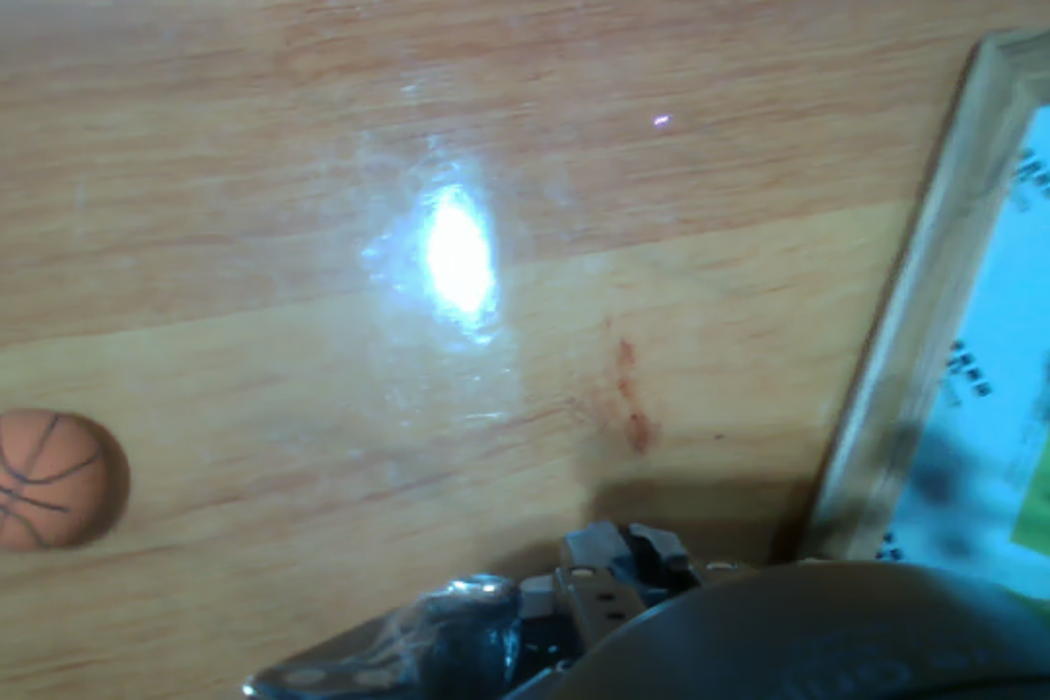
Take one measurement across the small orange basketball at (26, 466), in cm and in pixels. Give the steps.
Real span ≈ 6.1 cm
Opposite edges: (26, 411), (26, 549)
Span in pixels = 549 − 411 = 138 px
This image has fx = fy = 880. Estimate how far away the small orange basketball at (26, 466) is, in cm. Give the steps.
Distance from the camera = focal length × real span ÷ span in pixels = 880 × 6.1 ÷ 138 = 38.9 cm
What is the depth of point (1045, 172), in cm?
34.9
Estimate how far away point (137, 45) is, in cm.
40.3
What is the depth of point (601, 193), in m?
0.394
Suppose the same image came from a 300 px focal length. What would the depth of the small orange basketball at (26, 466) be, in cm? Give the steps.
Distance from the camera = focal length × real span ÷ span in pixels = 300 × 6.1 ÷ 138 = 13.3 cm
